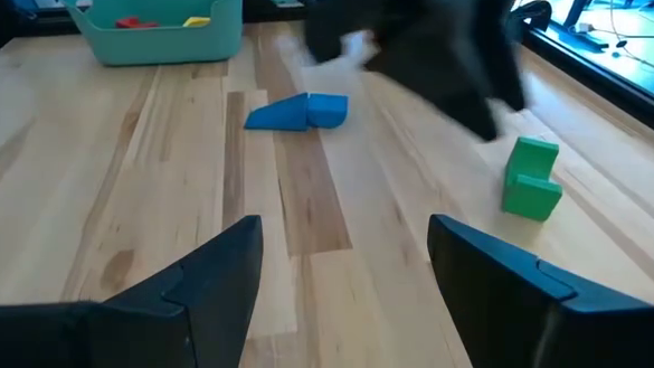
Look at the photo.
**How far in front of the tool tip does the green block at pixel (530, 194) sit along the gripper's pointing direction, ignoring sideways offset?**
13.3 cm

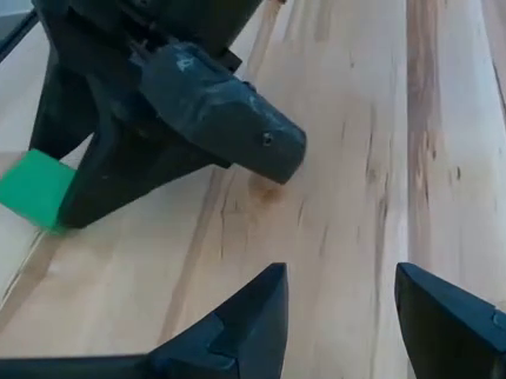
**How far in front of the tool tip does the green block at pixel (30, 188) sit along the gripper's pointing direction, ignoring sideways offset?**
7.7 cm

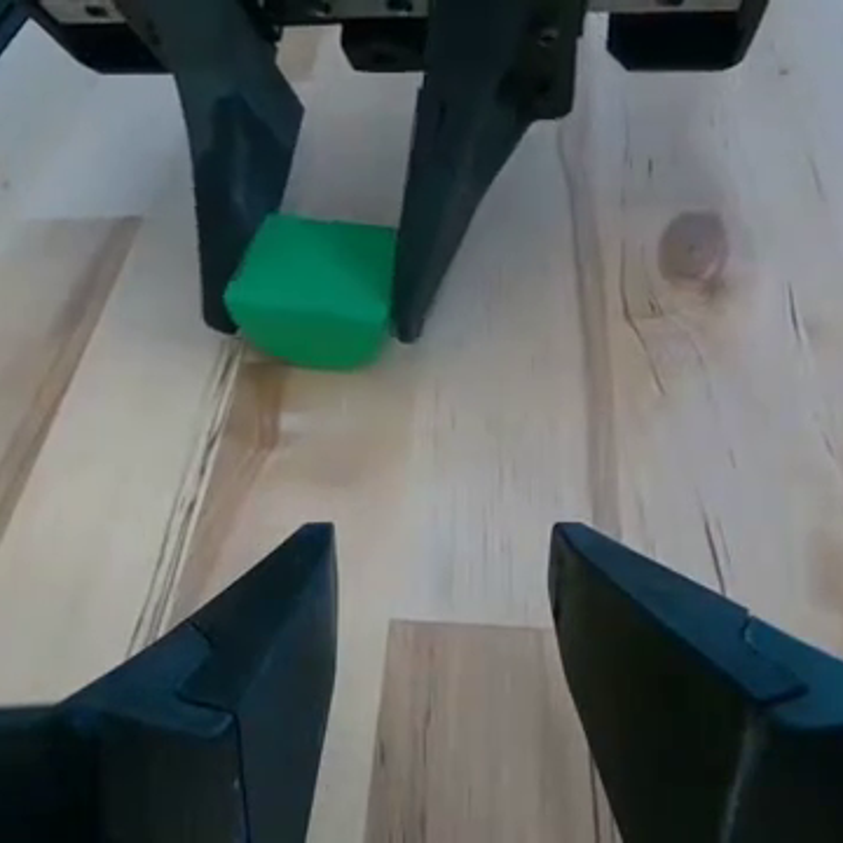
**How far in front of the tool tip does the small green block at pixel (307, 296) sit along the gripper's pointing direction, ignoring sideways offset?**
7.2 cm

